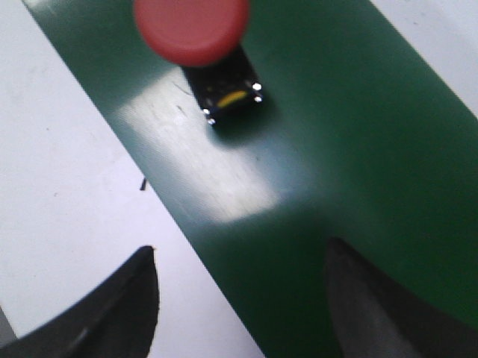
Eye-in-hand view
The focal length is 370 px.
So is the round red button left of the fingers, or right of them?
left
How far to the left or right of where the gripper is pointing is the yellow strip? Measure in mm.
left by 6 millimetres
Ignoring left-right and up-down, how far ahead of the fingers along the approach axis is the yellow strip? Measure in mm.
57 millimetres
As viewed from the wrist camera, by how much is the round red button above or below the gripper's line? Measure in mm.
up by 71 millimetres
